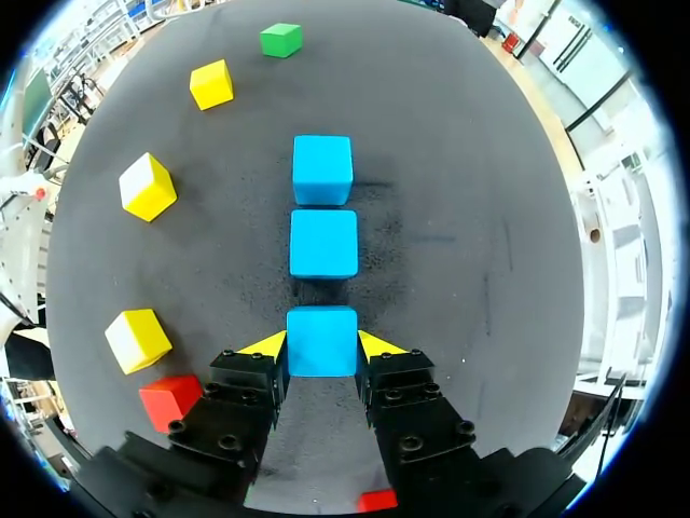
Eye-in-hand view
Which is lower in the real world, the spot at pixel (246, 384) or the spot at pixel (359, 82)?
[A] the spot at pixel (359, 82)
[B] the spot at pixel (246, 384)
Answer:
A
